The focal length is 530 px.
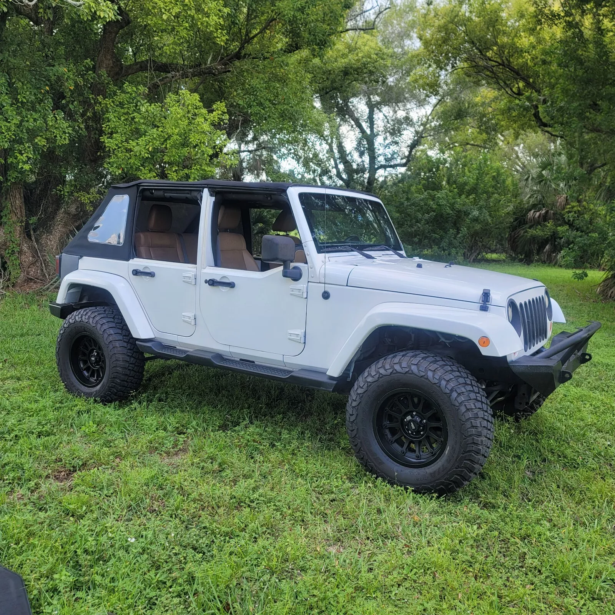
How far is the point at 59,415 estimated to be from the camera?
435 cm

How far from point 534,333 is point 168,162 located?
26.7ft

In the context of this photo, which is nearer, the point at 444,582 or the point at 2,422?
the point at 444,582

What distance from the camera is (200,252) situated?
4.29 m

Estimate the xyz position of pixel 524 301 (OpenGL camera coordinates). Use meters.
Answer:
(1.42, 0.04, -3.49)

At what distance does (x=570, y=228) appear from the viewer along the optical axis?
14.3 metres

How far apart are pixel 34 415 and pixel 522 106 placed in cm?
1346

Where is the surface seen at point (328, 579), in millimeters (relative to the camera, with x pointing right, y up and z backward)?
(103, -1308, -2561)

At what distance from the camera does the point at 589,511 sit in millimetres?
3182

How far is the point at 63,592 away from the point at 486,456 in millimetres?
2324

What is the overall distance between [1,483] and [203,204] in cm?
241

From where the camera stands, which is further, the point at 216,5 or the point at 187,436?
the point at 216,5

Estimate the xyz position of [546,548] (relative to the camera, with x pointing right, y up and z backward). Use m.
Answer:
(1.27, -1.28, -2.82)

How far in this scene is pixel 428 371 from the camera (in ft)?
10.6

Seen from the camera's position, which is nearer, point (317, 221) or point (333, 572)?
point (333, 572)

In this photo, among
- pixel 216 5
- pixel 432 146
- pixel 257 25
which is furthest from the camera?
pixel 432 146

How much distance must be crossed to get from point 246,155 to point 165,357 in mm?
15018

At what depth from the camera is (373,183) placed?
19219mm

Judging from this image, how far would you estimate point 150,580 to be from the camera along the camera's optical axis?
8.26ft

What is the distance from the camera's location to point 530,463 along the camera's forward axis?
12.4 feet

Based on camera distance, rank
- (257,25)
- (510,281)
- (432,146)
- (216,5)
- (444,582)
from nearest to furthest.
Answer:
1. (444,582)
2. (510,281)
3. (216,5)
4. (257,25)
5. (432,146)

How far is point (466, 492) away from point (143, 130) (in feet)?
28.3

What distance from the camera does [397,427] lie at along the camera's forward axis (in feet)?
11.3
